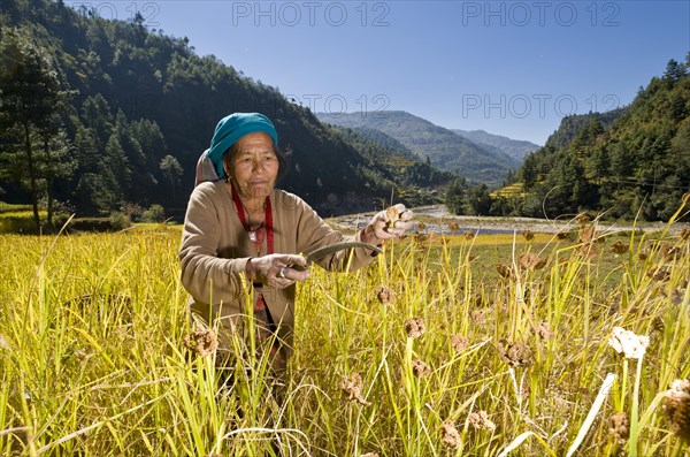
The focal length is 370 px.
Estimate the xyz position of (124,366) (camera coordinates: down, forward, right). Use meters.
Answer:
(0.57, 1.54, -0.90)

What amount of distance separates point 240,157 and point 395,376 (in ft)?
4.01

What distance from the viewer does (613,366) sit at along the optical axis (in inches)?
63.7

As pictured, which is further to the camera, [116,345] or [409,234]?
[409,234]

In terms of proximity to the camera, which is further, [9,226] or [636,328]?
[9,226]

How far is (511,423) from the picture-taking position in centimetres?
123

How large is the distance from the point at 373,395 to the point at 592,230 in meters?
1.22

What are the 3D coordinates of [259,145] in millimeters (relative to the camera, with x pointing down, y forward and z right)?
(-407, 1842, -421)

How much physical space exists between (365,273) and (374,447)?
141cm

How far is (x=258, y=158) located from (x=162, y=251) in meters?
2.24

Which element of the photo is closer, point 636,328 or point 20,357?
point 20,357

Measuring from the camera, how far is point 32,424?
112 cm

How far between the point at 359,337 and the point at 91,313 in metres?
1.19

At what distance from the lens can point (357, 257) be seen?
182cm

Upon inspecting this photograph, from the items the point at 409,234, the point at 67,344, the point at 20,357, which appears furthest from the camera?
the point at 409,234

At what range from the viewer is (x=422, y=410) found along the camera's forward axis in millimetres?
1191

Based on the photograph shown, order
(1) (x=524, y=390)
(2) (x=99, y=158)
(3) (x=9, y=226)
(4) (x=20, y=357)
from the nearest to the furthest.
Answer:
(1) (x=524, y=390) → (4) (x=20, y=357) → (3) (x=9, y=226) → (2) (x=99, y=158)

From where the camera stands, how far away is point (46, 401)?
1.15m

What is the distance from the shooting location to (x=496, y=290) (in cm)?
206

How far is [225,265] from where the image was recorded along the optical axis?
4.47 ft

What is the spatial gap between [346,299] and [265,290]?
611 millimetres

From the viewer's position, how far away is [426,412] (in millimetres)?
1251

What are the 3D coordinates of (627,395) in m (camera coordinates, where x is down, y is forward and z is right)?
(0.54, 1.22, 0.92)
